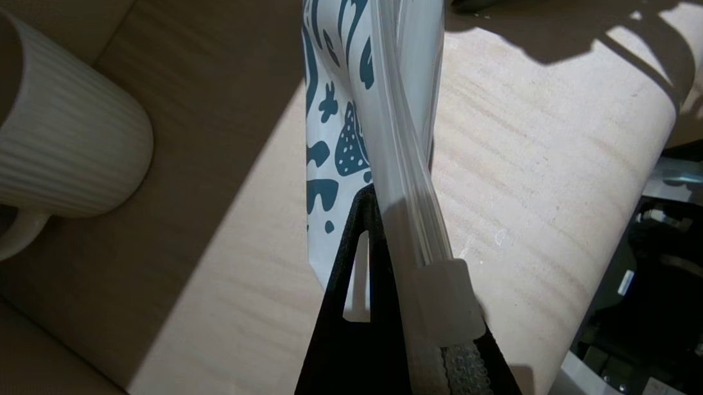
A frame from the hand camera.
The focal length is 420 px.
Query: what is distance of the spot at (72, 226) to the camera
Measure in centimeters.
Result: 26.5 cm
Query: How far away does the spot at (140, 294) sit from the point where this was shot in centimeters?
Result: 24.7 cm
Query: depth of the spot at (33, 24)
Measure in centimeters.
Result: 25.4 cm
